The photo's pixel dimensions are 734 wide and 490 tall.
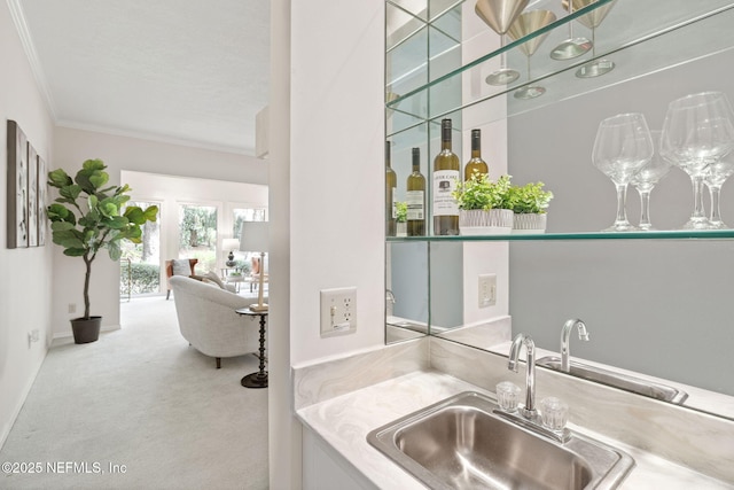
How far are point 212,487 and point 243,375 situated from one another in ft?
4.78

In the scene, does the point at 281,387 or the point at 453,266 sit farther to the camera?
the point at 453,266

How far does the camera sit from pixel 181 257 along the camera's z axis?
24.3 ft

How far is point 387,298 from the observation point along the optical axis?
1.16m

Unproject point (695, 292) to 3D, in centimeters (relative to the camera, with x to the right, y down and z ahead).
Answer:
(71, 10, 76)

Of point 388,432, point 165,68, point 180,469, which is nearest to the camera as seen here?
point 388,432

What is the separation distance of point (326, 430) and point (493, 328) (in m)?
0.60

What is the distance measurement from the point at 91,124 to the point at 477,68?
5.66m

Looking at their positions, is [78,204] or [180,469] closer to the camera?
[180,469]

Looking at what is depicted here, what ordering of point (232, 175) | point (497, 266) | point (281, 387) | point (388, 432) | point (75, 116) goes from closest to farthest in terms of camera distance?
point (388, 432), point (281, 387), point (497, 266), point (75, 116), point (232, 175)

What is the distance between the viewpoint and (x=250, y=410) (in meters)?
2.63

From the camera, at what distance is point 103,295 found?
4.82m

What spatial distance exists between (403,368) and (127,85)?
4164 millimetres

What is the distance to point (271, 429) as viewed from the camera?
38.8 inches

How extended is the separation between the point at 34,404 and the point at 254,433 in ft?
5.90

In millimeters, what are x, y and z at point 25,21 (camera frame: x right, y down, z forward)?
(-2543, -1667, 2639)

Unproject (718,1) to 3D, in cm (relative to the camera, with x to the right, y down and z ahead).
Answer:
(71, -49, 72)

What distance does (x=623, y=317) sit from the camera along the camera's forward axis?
869mm

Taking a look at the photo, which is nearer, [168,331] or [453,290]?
[453,290]

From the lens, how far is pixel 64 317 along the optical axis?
454 centimetres

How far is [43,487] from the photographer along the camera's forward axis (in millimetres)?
1822

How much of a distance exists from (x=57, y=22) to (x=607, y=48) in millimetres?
3590

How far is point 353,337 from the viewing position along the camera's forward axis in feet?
3.46
